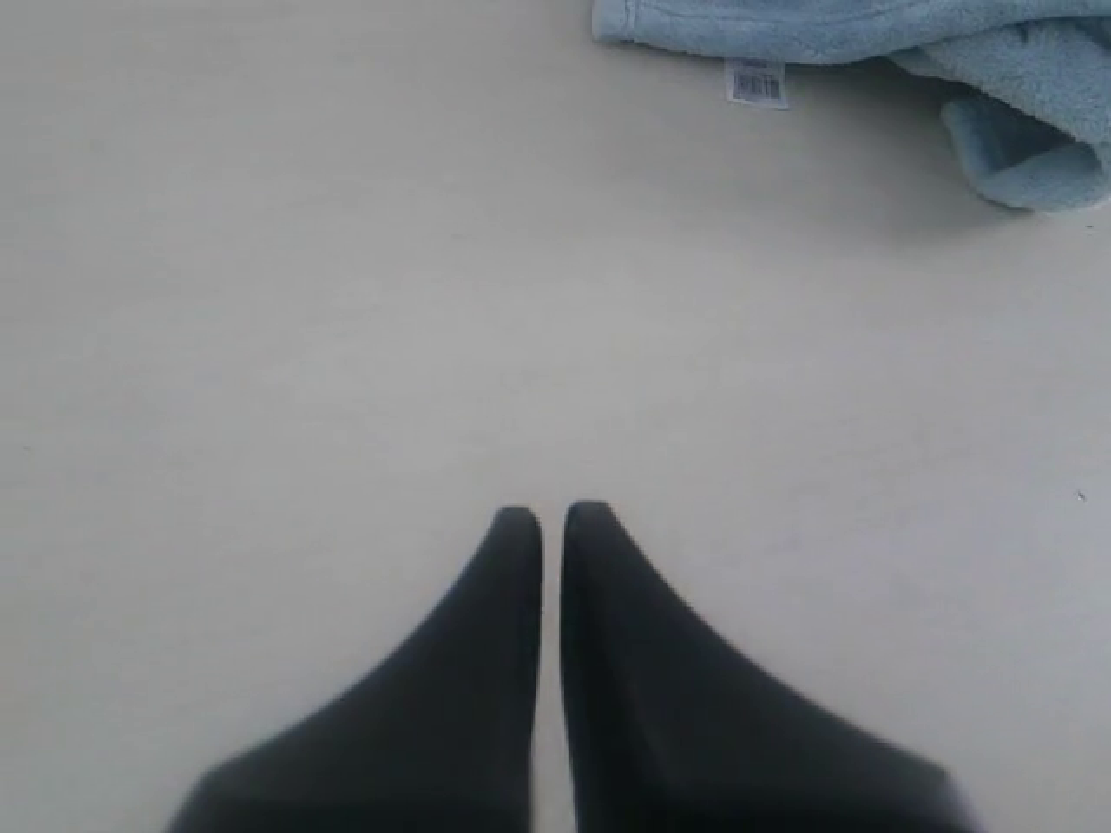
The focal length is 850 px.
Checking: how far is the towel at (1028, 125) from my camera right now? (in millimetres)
Close to 386 mm.
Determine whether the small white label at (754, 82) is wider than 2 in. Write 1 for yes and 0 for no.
0
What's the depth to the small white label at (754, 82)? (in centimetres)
Around 40.9 cm.
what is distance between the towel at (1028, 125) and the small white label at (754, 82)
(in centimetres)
The distance is about 12.2 cm.
